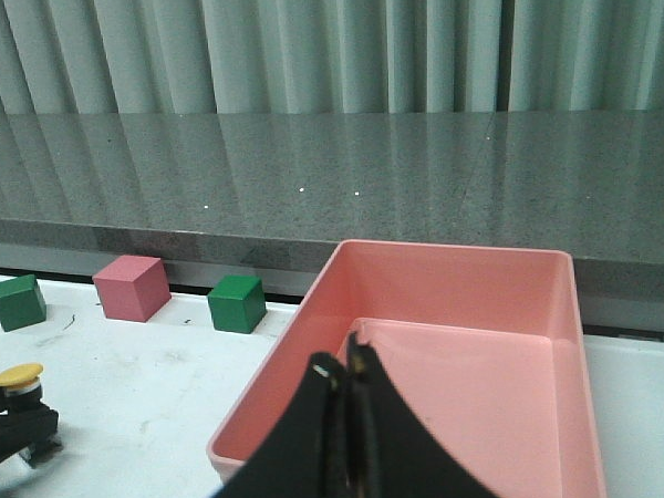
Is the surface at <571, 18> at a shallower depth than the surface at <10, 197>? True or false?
false
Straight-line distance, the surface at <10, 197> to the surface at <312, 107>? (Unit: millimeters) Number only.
658
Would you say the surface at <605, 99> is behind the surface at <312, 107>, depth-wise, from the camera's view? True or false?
false
